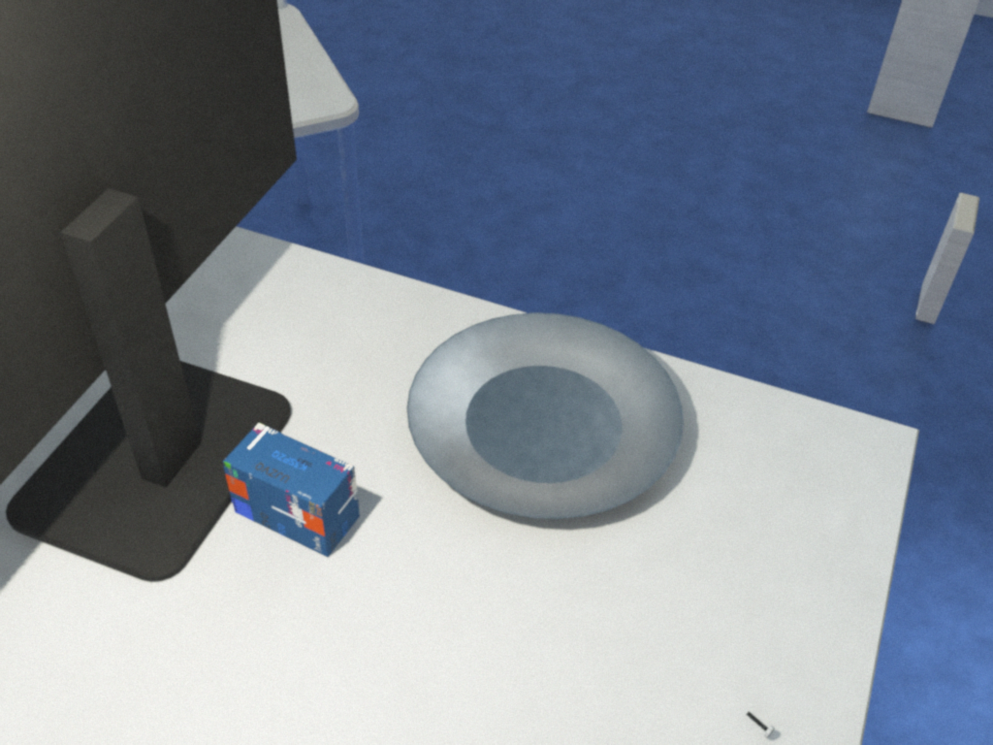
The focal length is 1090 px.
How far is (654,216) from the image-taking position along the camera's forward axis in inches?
94.40

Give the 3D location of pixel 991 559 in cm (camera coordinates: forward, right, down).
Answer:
(178.6, 81.3, 30.7)

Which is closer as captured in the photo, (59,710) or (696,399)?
(59,710)

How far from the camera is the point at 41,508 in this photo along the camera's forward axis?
914 mm

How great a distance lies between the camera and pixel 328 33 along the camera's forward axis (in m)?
2.915

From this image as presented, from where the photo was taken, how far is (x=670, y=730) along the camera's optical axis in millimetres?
802

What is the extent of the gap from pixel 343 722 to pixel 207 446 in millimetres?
292

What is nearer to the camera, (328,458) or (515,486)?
(328,458)

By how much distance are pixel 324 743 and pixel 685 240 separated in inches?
68.30

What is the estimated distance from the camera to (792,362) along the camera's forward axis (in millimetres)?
2093

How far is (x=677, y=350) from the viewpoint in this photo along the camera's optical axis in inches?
82.91

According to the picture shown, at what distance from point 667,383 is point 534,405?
0.126 metres

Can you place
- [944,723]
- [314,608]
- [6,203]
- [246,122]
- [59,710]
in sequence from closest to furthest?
1. [6,203]
2. [59,710]
3. [314,608]
4. [246,122]
5. [944,723]

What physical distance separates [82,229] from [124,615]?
1.016ft

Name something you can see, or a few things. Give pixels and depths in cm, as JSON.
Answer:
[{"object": "monitor", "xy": [91, 271], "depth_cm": 76.1}, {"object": "box", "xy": [293, 489], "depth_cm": 86.1}]

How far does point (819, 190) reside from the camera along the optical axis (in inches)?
97.74

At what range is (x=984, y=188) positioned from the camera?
8.221ft

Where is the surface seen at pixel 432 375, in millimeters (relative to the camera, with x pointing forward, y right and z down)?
(1021, -60, 3)
